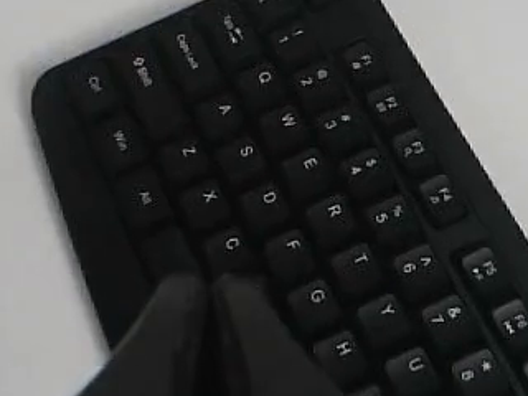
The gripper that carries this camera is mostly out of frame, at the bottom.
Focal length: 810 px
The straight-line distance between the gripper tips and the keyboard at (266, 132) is 0.181 metres.
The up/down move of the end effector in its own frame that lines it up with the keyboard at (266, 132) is 0.024 metres down.
